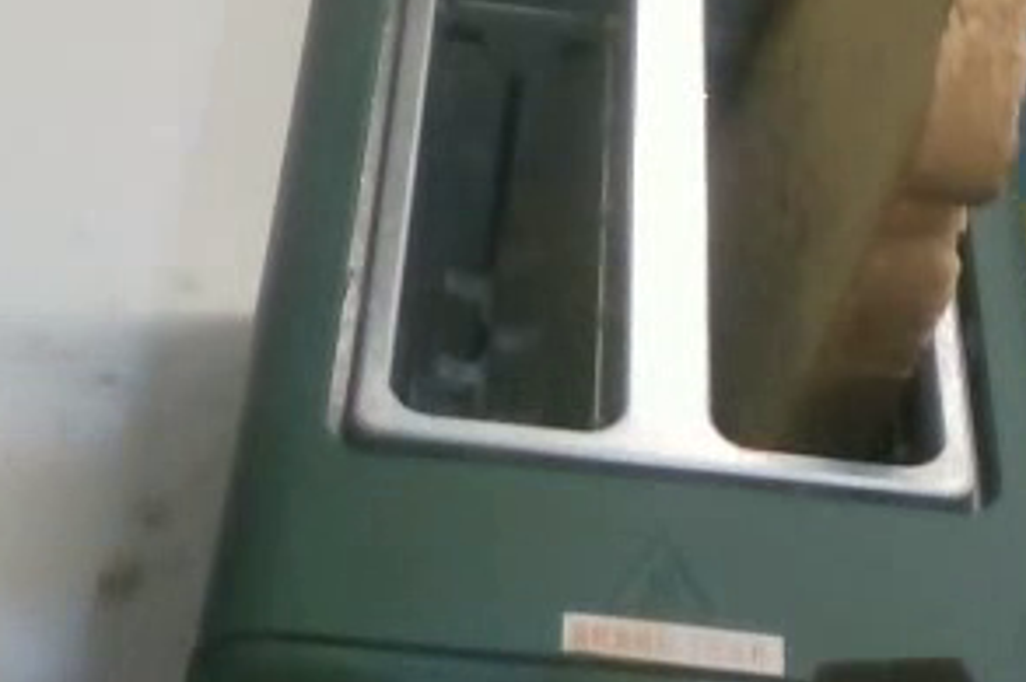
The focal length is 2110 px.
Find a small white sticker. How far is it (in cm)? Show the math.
Position in the image: (590, 634)
Edge pixels: (561, 631), (783, 657)
Apparent size = √((783 - 561)² + (657 - 631)²) = 224 px
Physical size ≈ 3.0 cm
Distance = focal length · physical size / apparent size = 2110 · 3.0 / 224 = 28.3 cm
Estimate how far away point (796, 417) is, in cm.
33.4
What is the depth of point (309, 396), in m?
0.307
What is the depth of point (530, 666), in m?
0.282
